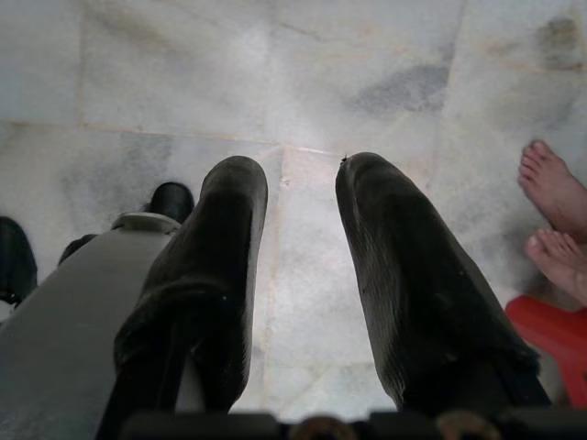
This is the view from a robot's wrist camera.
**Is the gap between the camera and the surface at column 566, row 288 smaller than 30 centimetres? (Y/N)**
N

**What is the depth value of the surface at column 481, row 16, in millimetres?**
About 655 millimetres from the camera.

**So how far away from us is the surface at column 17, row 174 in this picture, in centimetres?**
The depth is 56.7 centimetres.

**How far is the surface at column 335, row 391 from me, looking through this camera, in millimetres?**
Looks like 705 millimetres.

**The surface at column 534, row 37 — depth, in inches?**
Approximately 26.7 inches.

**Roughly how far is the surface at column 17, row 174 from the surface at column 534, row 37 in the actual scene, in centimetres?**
About 91.2 centimetres, straight-line.

